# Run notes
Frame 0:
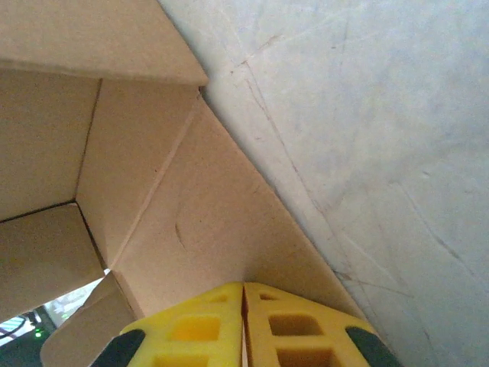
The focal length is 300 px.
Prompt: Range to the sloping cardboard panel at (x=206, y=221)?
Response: Around 9.5 cm.

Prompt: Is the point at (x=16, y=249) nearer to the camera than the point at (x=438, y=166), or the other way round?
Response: The point at (x=438, y=166).

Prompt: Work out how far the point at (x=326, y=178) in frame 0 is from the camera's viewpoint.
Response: Around 6.6 cm.

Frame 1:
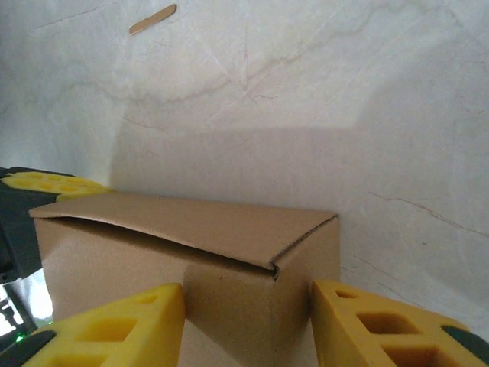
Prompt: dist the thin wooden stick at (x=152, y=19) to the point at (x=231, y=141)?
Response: Around 8.1 cm.

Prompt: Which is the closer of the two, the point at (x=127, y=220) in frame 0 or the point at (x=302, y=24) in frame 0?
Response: The point at (x=302, y=24) in frame 0.

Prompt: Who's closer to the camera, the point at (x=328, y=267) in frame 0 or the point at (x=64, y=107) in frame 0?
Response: The point at (x=328, y=267) in frame 0.

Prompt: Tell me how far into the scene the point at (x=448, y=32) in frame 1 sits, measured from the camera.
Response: Around 8.4 cm.

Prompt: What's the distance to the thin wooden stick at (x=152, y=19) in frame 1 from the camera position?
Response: Around 15.7 cm.

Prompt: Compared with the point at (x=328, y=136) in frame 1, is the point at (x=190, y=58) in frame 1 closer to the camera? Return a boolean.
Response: False

